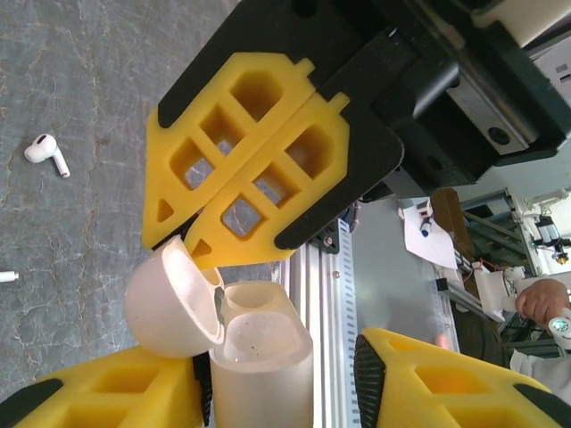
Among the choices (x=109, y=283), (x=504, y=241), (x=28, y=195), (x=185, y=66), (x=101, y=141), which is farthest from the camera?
(x=504, y=241)

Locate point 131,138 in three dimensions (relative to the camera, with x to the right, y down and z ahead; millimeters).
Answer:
(-138, -70, 323)

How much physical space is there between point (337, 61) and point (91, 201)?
0.258 metres

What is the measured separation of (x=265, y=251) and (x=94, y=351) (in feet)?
0.716

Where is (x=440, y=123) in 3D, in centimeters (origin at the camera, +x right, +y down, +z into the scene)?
(4.7, -2.7, 10.3)

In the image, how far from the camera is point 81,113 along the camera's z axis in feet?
0.960

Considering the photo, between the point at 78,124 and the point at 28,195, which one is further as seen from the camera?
the point at 78,124

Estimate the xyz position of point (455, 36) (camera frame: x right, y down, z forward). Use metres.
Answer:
(0.042, -0.043, 0.083)

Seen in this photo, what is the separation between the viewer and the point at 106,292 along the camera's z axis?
0.264 m

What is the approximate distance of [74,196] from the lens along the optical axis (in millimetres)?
268

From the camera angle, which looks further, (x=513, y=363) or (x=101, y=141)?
(x=513, y=363)

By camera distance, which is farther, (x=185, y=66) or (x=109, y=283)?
(x=185, y=66)

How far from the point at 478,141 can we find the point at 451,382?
0.230 ft

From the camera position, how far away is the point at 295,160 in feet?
0.303

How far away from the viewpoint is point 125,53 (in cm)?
34.6

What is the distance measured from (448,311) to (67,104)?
879 millimetres

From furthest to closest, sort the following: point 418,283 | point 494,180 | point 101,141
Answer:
point 494,180, point 418,283, point 101,141

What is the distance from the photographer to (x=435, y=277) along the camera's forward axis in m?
0.853

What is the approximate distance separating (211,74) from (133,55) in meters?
0.329

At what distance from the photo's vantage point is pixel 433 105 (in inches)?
4.03

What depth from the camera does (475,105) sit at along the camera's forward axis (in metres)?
0.090

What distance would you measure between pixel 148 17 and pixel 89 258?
0.281 m

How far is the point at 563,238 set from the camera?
3.243 meters
